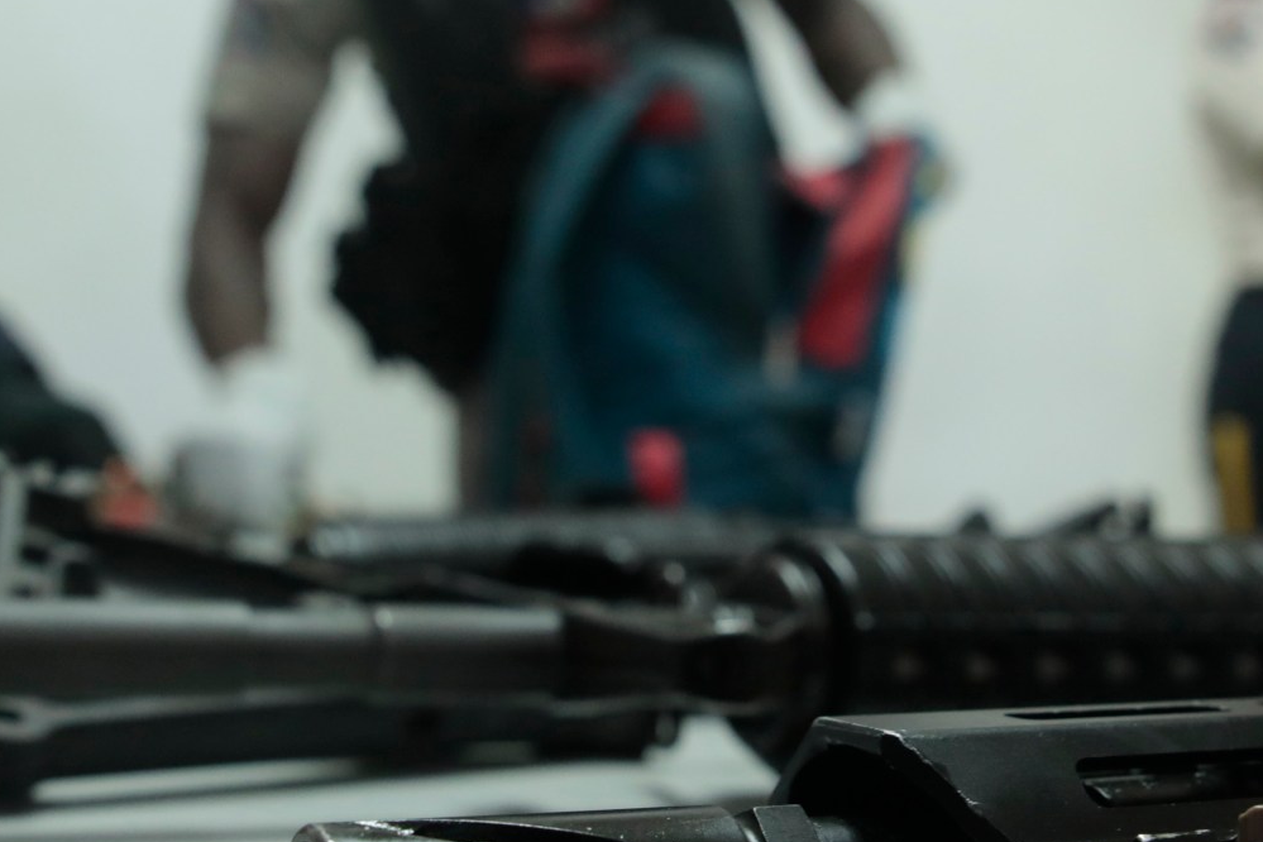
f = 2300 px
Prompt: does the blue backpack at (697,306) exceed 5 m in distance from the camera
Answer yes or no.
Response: No

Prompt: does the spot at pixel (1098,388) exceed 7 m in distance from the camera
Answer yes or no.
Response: No

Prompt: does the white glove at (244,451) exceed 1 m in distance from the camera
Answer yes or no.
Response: Yes

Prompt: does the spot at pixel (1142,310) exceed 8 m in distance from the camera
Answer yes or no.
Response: No

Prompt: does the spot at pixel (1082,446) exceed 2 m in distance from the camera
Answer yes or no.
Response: Yes

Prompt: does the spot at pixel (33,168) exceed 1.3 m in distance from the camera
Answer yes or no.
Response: Yes

